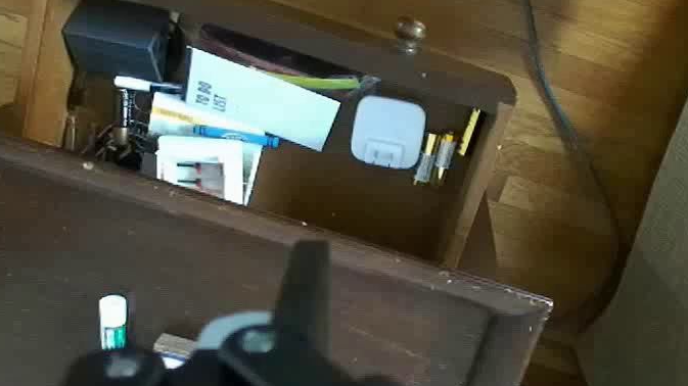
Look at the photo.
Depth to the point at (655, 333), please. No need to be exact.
962 mm

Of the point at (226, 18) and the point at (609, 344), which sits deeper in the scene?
the point at (609, 344)

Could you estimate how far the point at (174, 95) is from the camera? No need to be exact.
648 mm

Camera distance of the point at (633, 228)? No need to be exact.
1209 mm

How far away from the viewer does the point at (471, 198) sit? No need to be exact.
576 mm

